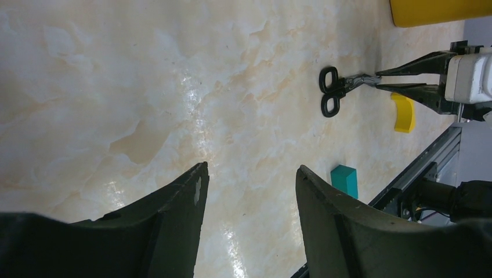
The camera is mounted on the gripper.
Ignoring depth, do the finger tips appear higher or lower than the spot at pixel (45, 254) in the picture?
higher

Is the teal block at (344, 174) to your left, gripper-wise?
no

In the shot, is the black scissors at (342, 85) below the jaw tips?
no

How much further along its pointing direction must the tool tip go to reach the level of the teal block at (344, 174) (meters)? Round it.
0.10

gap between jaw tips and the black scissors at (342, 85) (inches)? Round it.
9

